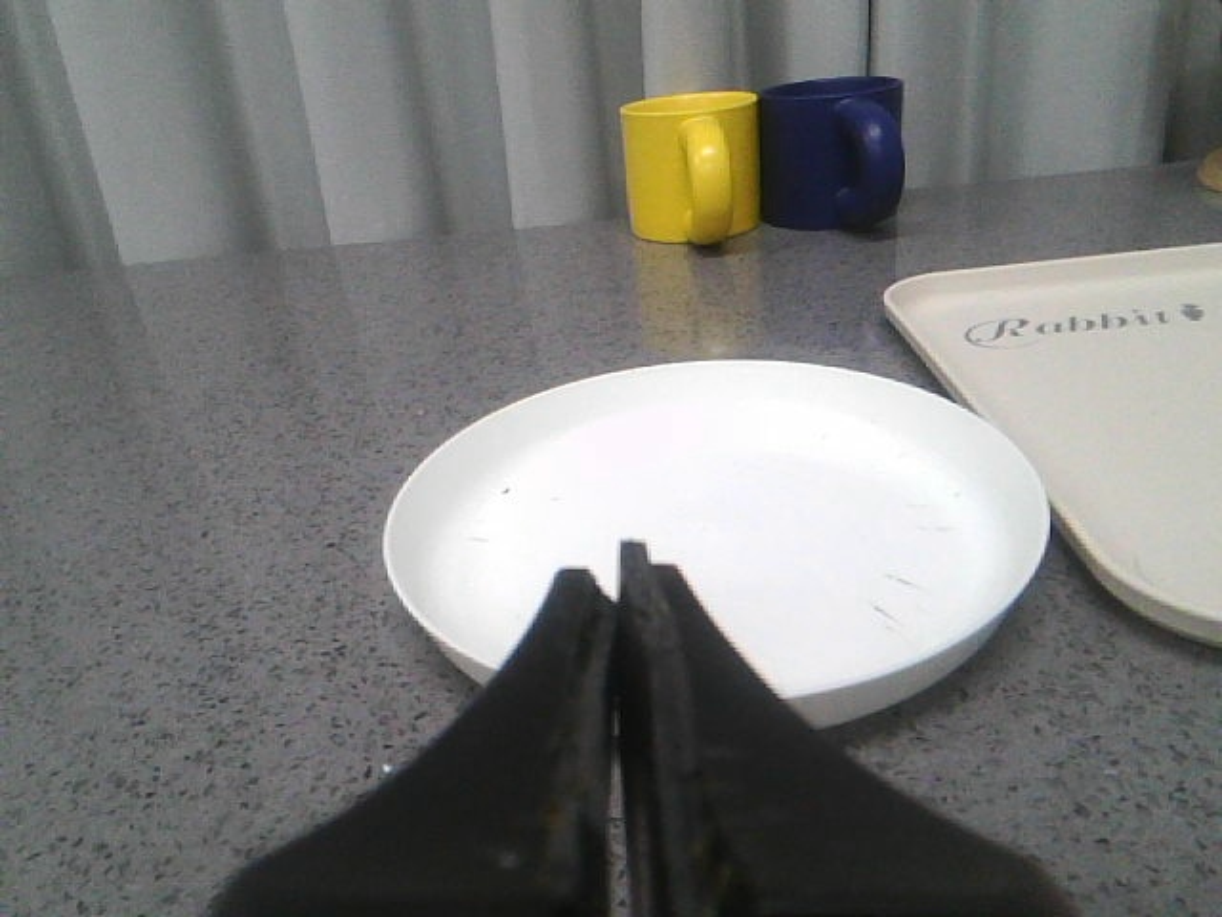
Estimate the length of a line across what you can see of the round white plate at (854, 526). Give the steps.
Physical size ≈ 17.9 cm
Edge pixels: (399, 491), (1034, 573)
Size in pixels = √((1034 − 399)² + (573 − 491)²) = 640 px
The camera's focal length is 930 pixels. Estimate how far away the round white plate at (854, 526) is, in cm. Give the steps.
Depth = focal length × physical size / size in pixels = 930 × 17.9 / 640 = 26.0 cm
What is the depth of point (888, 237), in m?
0.557
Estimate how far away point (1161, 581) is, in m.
0.241
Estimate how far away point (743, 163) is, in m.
0.585
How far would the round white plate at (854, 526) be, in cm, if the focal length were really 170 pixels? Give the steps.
Depth = focal length × physical size / size in pixels = 170 × 17.9 / 640 = 4.8 cm
